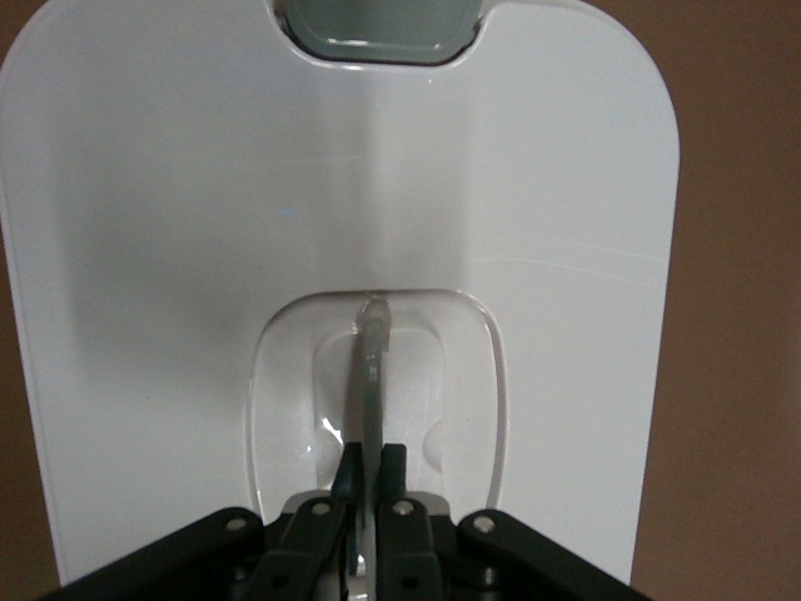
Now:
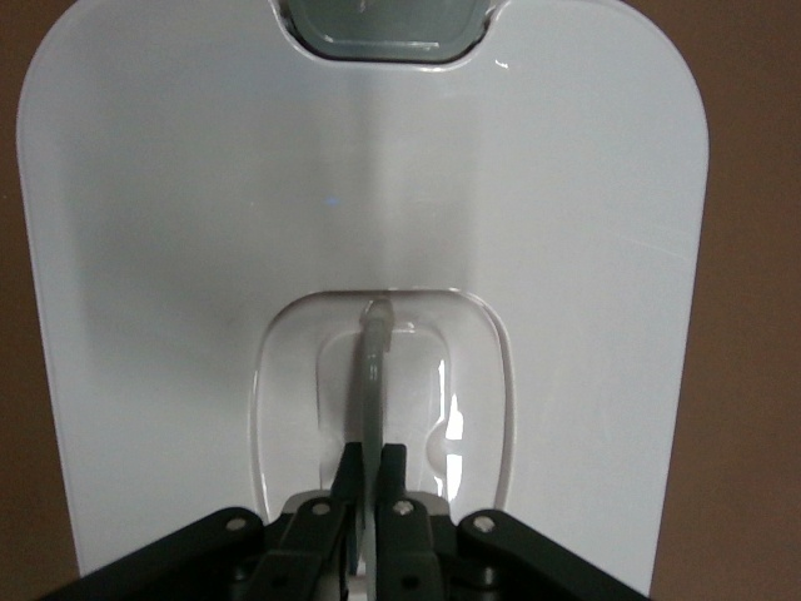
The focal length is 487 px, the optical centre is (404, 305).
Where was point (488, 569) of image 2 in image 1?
on the gripper
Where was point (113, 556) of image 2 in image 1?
[101, 561]
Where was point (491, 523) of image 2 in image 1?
on the gripper
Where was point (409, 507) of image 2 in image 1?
on the gripper
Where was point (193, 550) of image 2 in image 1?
on the gripper
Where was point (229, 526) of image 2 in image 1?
on the gripper
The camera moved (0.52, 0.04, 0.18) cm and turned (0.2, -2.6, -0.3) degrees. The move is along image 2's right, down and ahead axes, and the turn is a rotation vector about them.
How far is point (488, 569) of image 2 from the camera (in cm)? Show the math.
In image 1: it moves with the camera, so can't triangulate
Estimated depth ~ 10.3 cm
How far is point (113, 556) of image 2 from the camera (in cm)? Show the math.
In image 1: (101, 561)
Lens distortion: small
Corrected for the turn = (101, 561) rotated by (-0.2, 2.6, 0.3) degrees = (129, 555)
Disparity in x = 129 - 113 = 16 px
Pixels from centre = 129 - 404 = -275 px
Depth = (focal length * move right - pixels from centre * move ahead) / disparity = (487 * 0.52 - (-275) * 0.18) / 16 = (253.24 - (-49.5)) / 16 = 302.74 / 16 = 18.9 cm
